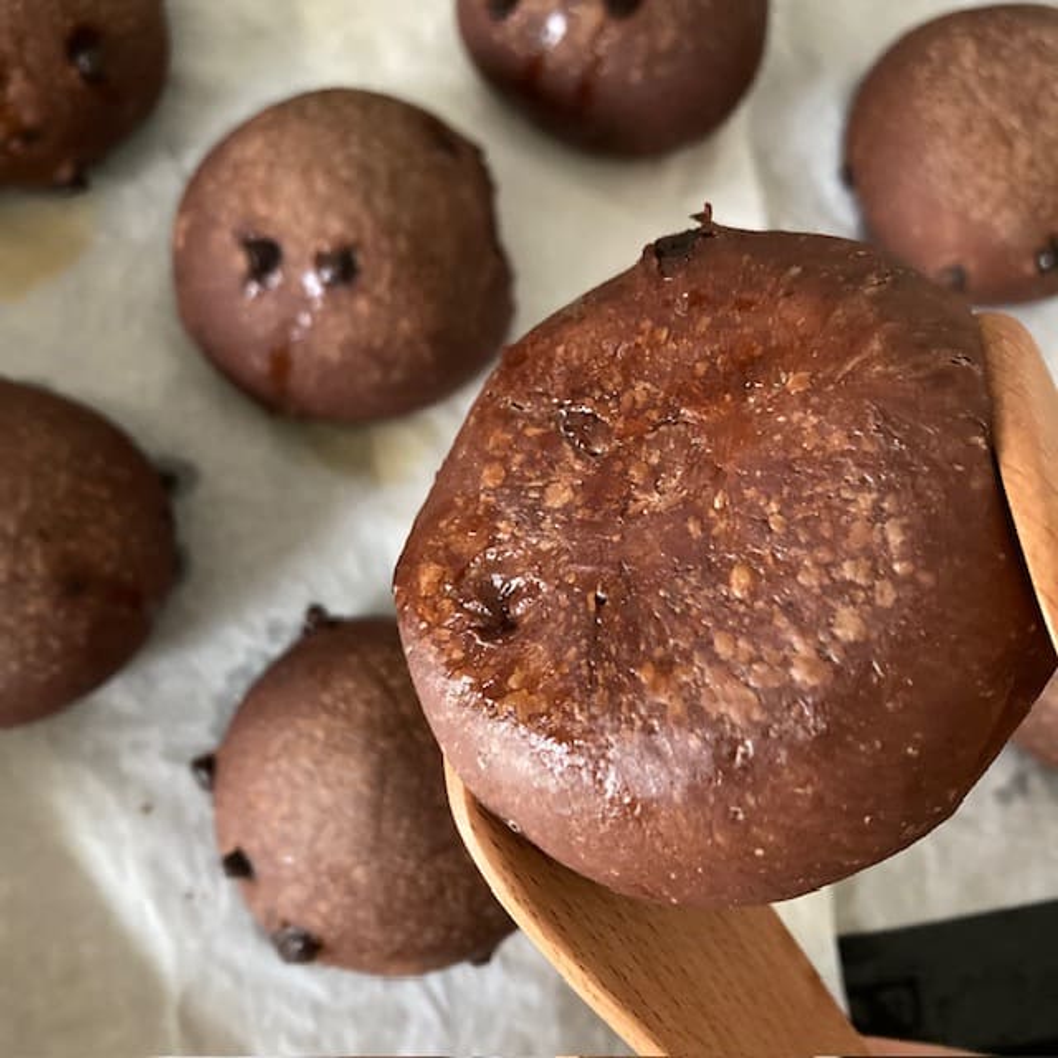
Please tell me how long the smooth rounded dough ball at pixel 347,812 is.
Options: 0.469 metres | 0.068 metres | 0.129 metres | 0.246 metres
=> 0.068 metres
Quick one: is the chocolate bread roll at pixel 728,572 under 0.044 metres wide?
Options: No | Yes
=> No
